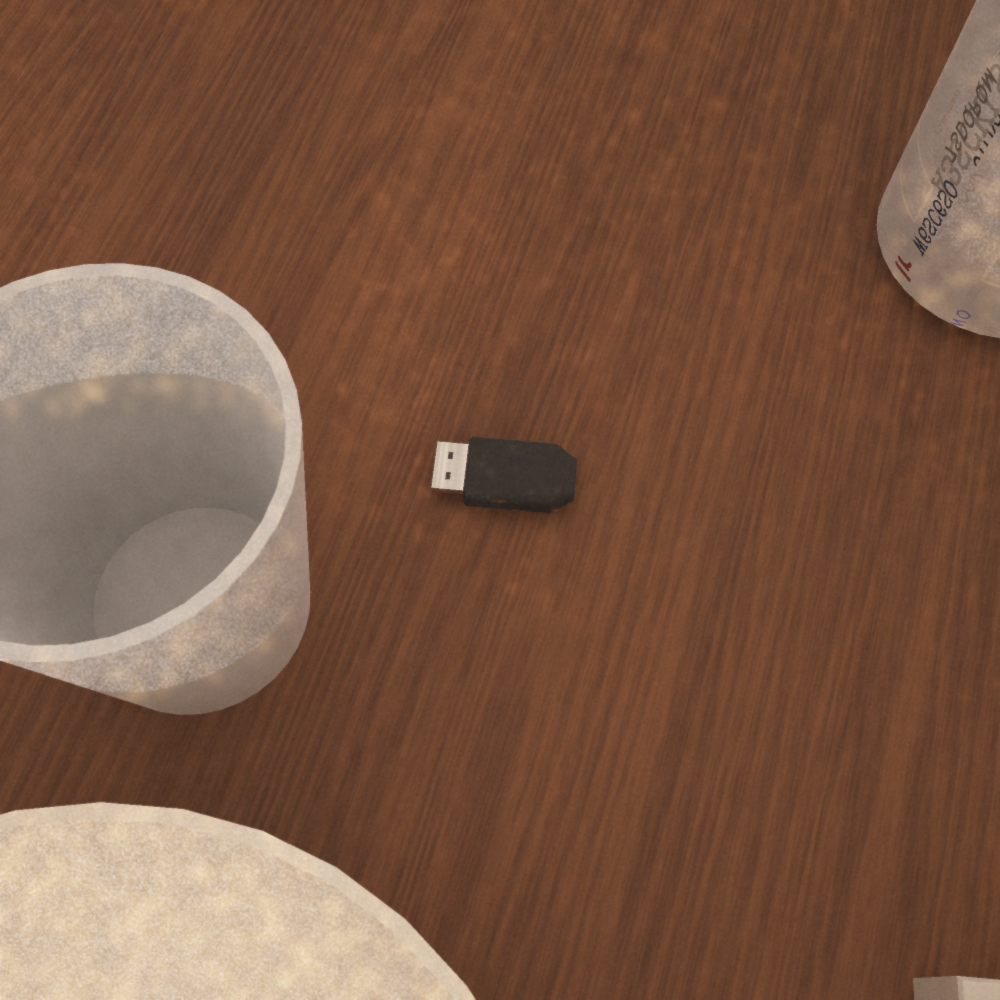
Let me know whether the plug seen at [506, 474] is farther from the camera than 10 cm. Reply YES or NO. YES
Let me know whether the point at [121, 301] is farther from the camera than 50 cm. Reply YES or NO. NO
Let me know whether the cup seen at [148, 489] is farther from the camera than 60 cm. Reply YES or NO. NO
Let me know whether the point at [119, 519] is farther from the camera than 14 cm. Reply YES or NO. YES
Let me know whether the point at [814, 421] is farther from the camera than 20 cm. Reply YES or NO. YES
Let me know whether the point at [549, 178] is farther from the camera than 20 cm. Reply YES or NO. YES
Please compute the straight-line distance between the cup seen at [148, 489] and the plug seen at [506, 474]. ~9.4 cm
